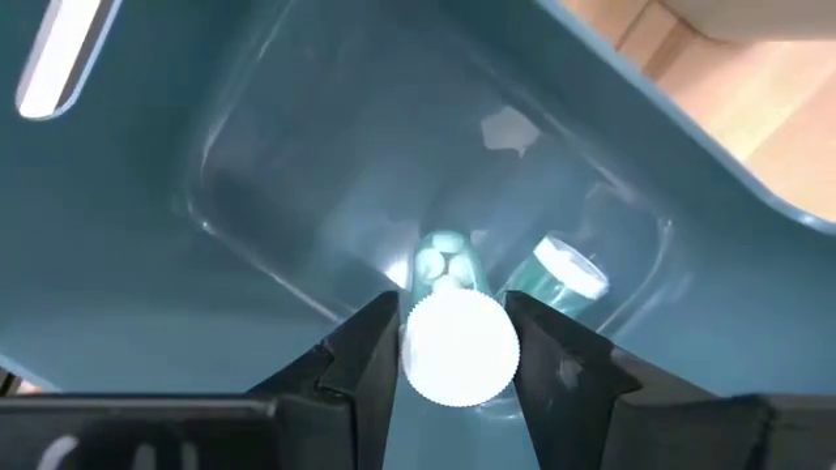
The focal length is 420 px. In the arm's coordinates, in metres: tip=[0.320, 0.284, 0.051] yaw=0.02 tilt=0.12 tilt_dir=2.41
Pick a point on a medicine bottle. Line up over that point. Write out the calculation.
Medicine bottle: at (459, 345)
Going straight down, the gripper lands at: (459, 311)
Gap right in the picture: about 0.000 m
Gap up in the picture: about 0.004 m
Picture right, in the arm's axes = (cos(yaw), sin(yaw)) = (cos(0.02), sin(0.02)) = (1.000, 0.020)
Picture up, in the arm's axes = (-sin(yaw), cos(yaw)) = (-0.020, 1.000)
Move = gap right * picture right + gap up * picture up = 0.000 * (1.000, 0.020) + 0.004 * (-0.020, 1.000) = (0.000, 0.004) m
Target = tip + move = (0.320, 0.284) + (0.000, 0.004) = (0.320, 0.288) m
Distance to move = sqrt(0.000^2 + 0.004^2) = 0.004 m
Lined up already (within 0.02 m)? 0.004 < 0.02, so yes
